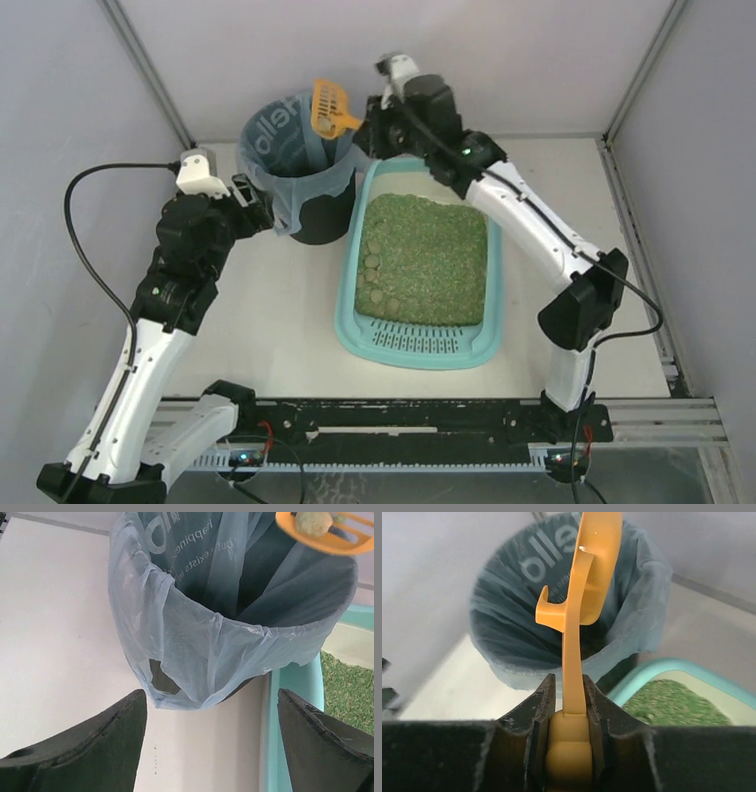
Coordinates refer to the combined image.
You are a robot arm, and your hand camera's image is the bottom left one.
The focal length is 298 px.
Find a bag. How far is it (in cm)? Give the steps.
Location: (199, 652)
Endpoints: (109, 592), (354, 592)
Size in pixels = 354 - 109 = 245 px
True size ≈ 22.8 cm
Depth = focal length * true size / size in pixels = 298 * 22.8 / 245 = 27.7 cm
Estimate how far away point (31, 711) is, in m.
0.42
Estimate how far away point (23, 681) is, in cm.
43.5
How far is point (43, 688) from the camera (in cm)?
43.7
